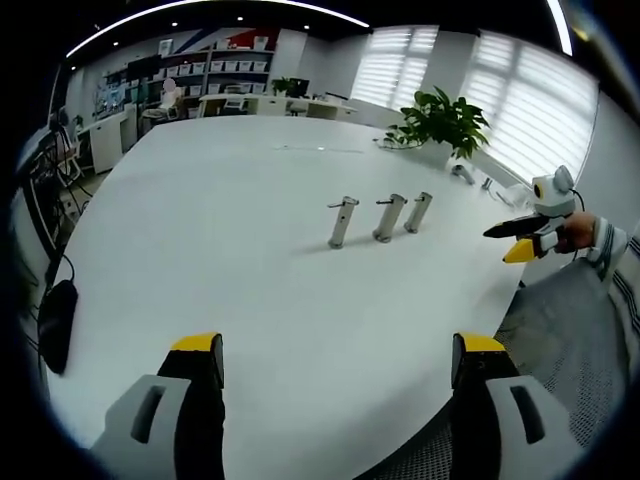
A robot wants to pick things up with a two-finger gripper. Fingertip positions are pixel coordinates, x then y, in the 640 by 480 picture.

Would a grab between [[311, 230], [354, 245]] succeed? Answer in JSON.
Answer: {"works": false, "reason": "misses"}

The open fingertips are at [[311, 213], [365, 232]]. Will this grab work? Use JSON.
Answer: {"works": true}

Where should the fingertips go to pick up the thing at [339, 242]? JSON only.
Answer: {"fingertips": [[332, 209], [345, 238]]}

